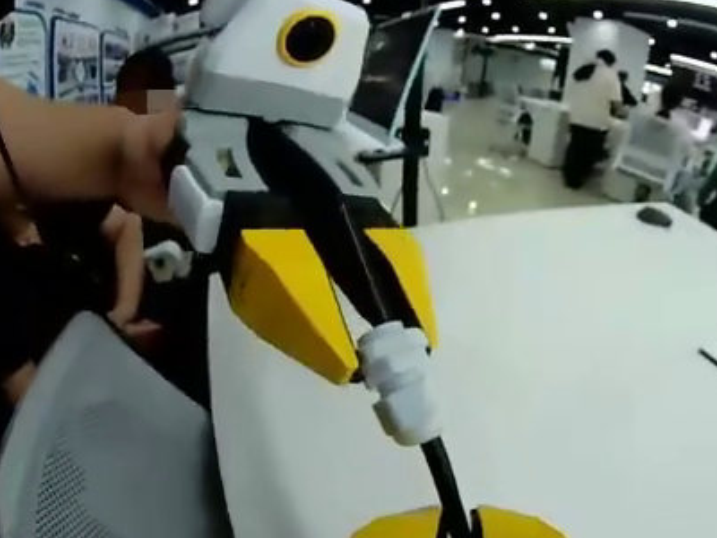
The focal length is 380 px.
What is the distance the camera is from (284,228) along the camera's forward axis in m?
0.112

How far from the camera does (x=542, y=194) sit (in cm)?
312.8

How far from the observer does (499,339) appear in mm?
395

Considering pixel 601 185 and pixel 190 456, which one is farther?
pixel 601 185

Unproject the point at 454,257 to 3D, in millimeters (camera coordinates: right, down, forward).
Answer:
(144, -19, 562)

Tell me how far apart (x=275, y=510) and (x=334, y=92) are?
281 mm

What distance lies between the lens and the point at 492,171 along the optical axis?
3652mm

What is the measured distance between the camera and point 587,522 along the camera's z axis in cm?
20.0

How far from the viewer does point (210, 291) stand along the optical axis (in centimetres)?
52.2

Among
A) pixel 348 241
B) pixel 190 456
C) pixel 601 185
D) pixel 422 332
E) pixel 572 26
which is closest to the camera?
pixel 422 332

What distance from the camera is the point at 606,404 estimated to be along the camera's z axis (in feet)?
0.973

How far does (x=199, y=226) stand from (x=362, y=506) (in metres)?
0.235

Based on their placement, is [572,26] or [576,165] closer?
[576,165]

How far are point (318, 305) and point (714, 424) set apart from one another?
430 millimetres

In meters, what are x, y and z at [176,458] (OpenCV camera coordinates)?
(-0.163, 0.147, 0.266)

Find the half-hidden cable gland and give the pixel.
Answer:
[397, 382]

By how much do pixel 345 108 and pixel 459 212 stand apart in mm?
2721

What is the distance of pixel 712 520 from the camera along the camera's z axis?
6.19 inches
